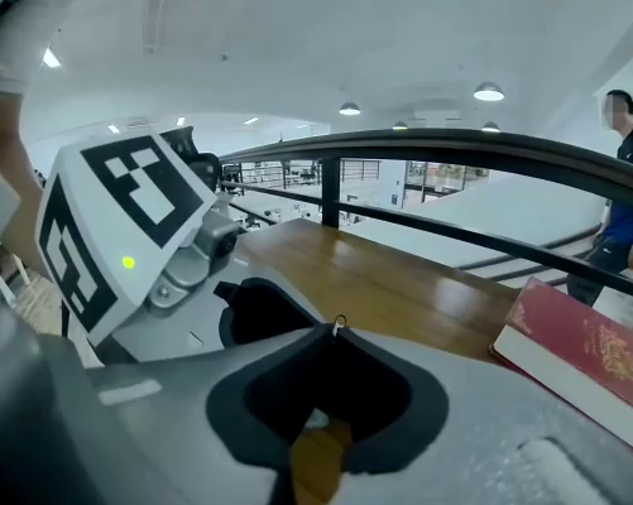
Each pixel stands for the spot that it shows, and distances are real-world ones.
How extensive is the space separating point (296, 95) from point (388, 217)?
4.647 meters

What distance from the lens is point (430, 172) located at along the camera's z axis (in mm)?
4624

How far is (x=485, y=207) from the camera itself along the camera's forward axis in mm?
1287

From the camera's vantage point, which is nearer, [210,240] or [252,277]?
[210,240]

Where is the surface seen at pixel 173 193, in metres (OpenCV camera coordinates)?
(-0.075, -0.029, 0.086)

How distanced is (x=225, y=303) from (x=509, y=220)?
200.8 cm

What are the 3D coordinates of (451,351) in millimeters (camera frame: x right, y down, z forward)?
(161, 124, 189)

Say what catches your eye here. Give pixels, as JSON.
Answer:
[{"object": "person", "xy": [624, 222]}, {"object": "red book", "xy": [591, 361]}]

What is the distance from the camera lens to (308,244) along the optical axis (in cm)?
48.1

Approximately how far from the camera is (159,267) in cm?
6.9

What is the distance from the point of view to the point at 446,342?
0.202 metres

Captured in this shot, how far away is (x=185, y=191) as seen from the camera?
9.3cm

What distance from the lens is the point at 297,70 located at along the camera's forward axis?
9.477 feet

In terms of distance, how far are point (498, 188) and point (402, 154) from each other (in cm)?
162.5

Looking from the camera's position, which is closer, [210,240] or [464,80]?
[210,240]

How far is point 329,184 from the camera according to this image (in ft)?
2.122

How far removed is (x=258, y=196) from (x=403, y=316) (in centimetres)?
413.6

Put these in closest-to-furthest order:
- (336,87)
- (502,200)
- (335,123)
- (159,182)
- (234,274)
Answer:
1. (159,182)
2. (234,274)
3. (502,200)
4. (336,87)
5. (335,123)
